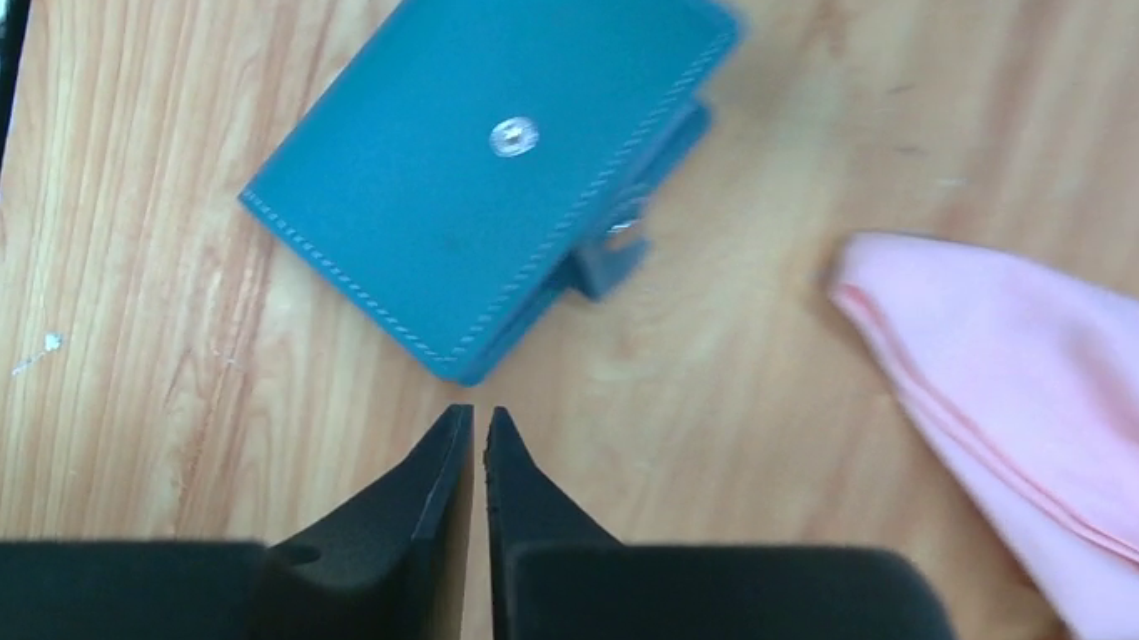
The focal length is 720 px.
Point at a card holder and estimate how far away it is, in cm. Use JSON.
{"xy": [465, 174], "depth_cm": 15.9}
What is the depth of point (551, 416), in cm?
21.2
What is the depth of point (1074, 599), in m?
0.214
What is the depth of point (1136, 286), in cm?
23.4
